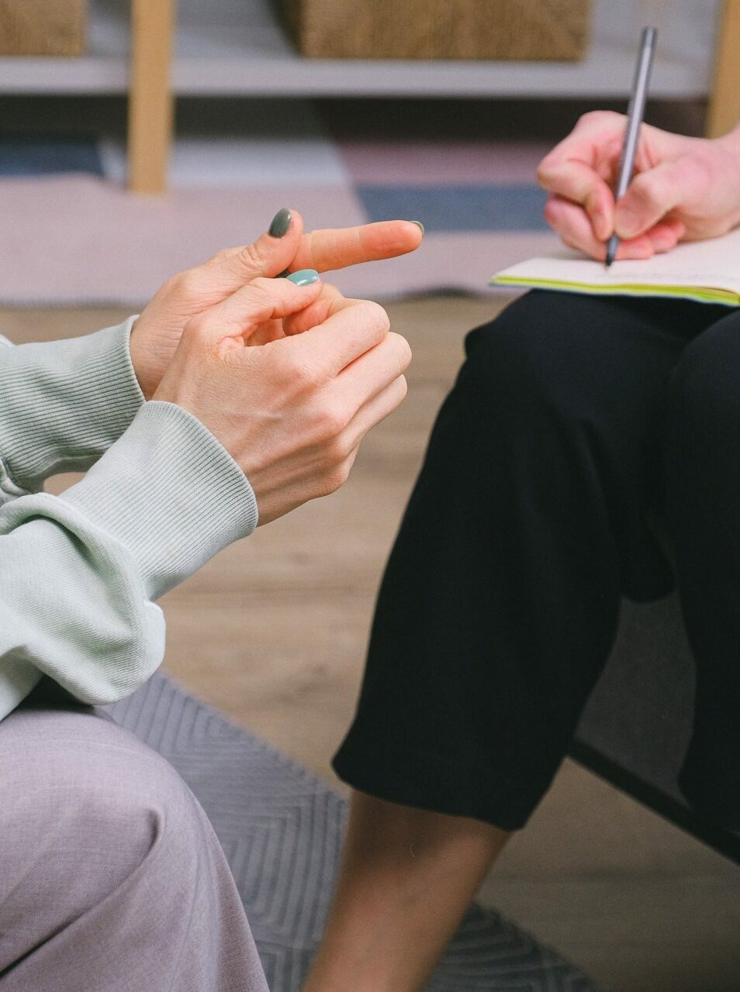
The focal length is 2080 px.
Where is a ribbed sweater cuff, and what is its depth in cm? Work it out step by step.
Position in the image: (167, 496)
Opposite edges: (125, 432), (209, 558)
Apparent size = sqrt((209 - 125)**2 + (558 - 432)**2) = 151 px
True size ~ 8.0 cm
Depth = focal length * true size / apparent size = 2080 * 8.0 / 151 = 110.2 cm
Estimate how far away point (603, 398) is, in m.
1.386
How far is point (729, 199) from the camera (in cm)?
152.5
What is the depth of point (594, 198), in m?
1.488
